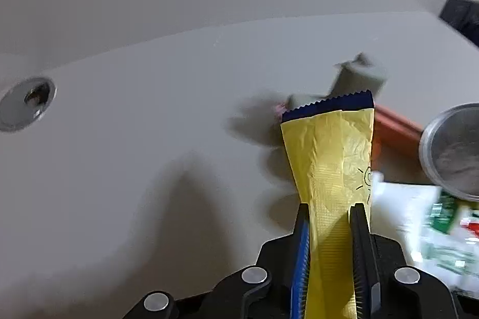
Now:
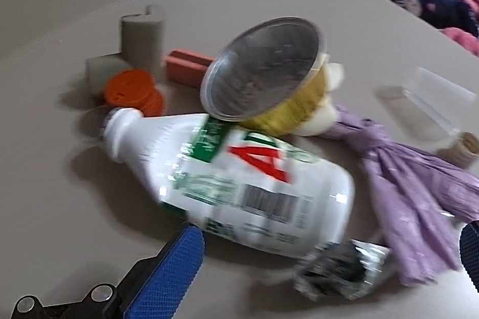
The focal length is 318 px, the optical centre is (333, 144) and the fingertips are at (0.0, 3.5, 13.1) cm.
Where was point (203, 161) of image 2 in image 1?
[443, 233]
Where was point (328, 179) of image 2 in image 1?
out of view
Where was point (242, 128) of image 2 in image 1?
[466, 205]
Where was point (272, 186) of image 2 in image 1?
out of view
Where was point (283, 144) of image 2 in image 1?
out of view
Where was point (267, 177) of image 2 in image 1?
out of view
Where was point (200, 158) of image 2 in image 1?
[440, 229]
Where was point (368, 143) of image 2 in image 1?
out of view
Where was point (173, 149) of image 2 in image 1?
[419, 220]
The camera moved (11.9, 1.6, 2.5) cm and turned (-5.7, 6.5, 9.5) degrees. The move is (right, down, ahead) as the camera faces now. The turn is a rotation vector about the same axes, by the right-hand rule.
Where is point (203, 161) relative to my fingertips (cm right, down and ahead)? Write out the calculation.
Same point in image 1: (443, 233)
Lens distortion: too large to triangulate
Depth by eye ≈ 15.5 cm
Right of the camera ≈ -6.8 cm
Down from the camera ≈ 0.9 cm
From the fingertips = (right, down, depth) − fingertips = (-6.8, 0.9, 15.5) − (0.0, 3.5, 13.1) = (-6.8, -2.6, 2.4) cm
Is that point where the fingertips would close? no
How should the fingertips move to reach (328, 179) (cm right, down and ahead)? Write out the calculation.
Same point in image 1: out of view, so can't triangulate
Depth by eye ≈ 16.0 cm
Right of the camera = (x − centre x) × depth / focal length = (328 − 333) × 16.0 / 318 = -0.3 cm
Down from the camera = (y − centre y) × depth / focal length = (179 − 144) × 16.0 / 318 = 1.8 cm
From the fingertips = (right, down, depth) − fingertips = (-0.3, 1.8, 16.0) − (0.0, 3.5, 13.1) = (-0.3, -1.7, 2.9) cm
Is that point where the fingertips would close? no
